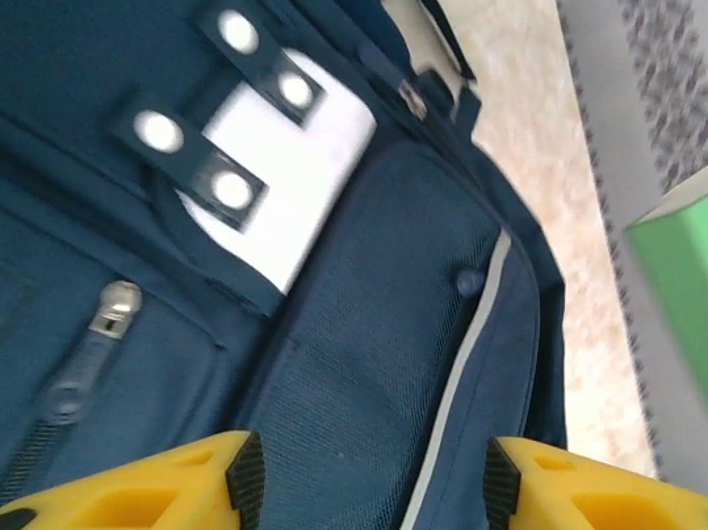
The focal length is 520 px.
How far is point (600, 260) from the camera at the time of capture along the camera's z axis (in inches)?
21.77

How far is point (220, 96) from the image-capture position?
0.211m

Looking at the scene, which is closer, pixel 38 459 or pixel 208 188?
pixel 38 459

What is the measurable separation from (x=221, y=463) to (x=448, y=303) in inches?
8.00

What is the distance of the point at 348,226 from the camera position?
23.5 centimetres

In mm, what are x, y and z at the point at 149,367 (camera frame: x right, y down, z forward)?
(-70, 35, 179)

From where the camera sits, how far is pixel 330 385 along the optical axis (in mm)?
217

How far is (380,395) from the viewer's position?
0.236 metres

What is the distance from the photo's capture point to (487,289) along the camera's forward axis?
0.279 meters

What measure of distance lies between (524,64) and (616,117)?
17.3cm

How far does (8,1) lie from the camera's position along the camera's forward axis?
0.169 meters

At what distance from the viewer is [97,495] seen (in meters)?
0.069

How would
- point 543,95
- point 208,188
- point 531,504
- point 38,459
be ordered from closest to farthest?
point 531,504, point 38,459, point 208,188, point 543,95

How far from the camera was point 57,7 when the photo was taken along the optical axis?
0.179 m

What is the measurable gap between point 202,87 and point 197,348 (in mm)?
103

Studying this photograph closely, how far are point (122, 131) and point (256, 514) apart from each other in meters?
0.144

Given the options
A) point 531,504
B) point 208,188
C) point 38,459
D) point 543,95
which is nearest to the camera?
point 531,504

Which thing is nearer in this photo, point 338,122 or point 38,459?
point 38,459

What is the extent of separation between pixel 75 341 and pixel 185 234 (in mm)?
51

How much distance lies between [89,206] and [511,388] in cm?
23.0

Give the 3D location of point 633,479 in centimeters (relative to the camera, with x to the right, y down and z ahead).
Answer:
(4.0, 3.1, 7.1)

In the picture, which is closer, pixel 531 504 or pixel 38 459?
pixel 531 504

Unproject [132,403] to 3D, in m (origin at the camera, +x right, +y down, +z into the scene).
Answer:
(-0.074, 0.046, 0.174)
